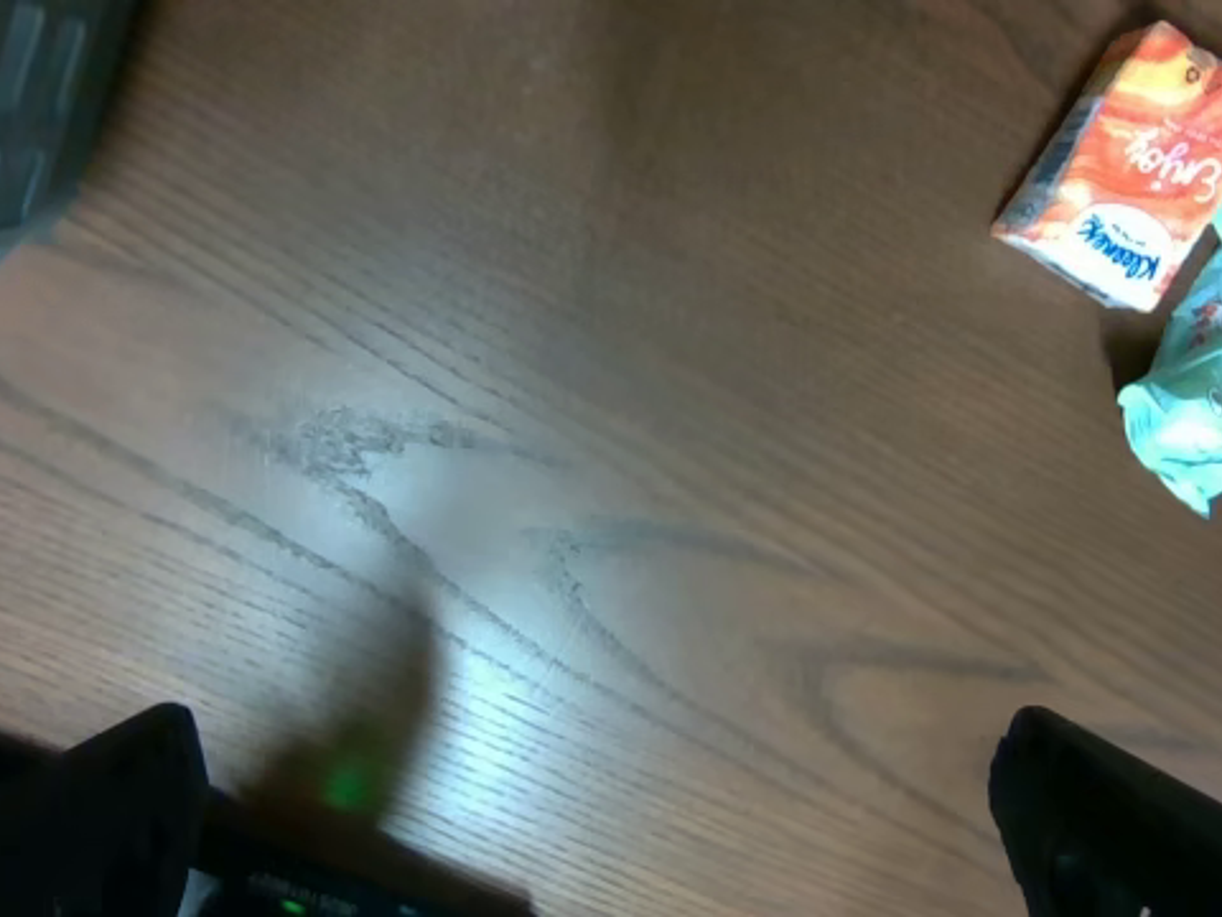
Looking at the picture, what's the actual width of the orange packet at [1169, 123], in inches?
About 2.1 in.

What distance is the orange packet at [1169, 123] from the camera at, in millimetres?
The camera is 252 mm from the orange packet at [1169, 123].

